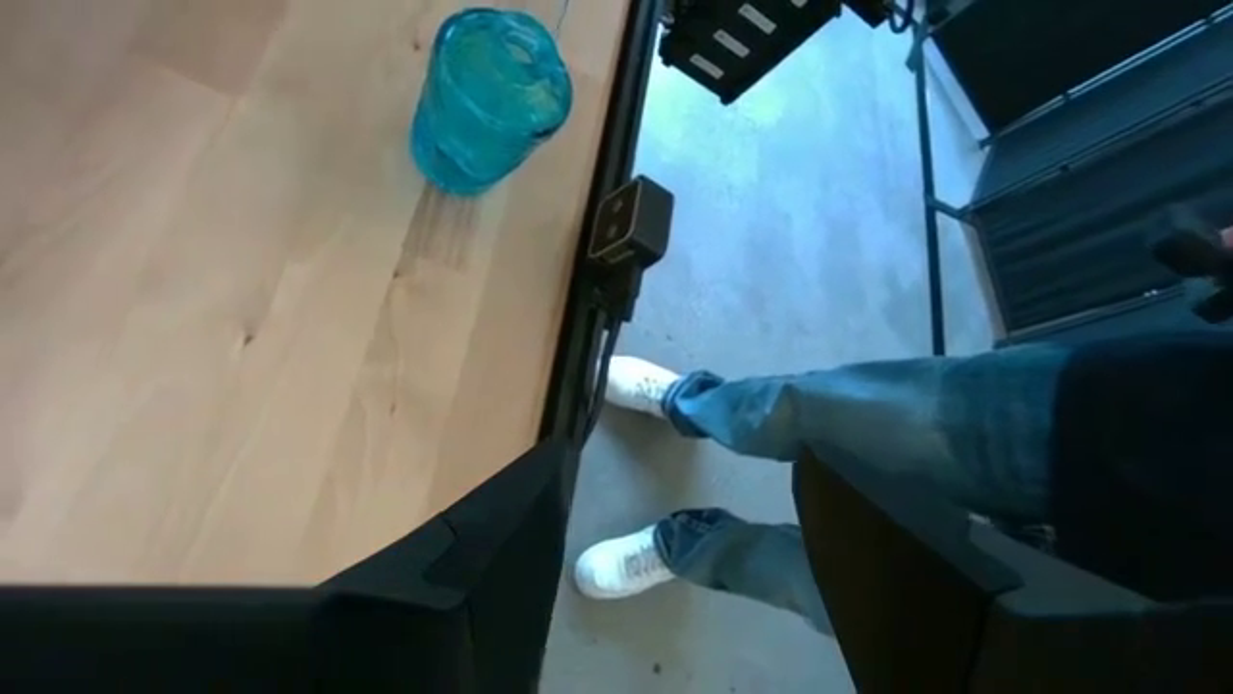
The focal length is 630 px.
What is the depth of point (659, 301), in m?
1.455
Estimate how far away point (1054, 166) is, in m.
2.259
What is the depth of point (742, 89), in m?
0.769
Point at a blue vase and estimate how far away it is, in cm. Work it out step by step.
Pixel: (498, 89)
Opposite edges: (424, 86), (564, 123)
Span in pixels = sqrt((564 - 424)^2 + (123 - 86)^2) = 145 px
Real span: about 6.8 cm
Distance from the camera = focal length * real span / span in pixels = 630 * 6.8 / 145 = 29.5 cm
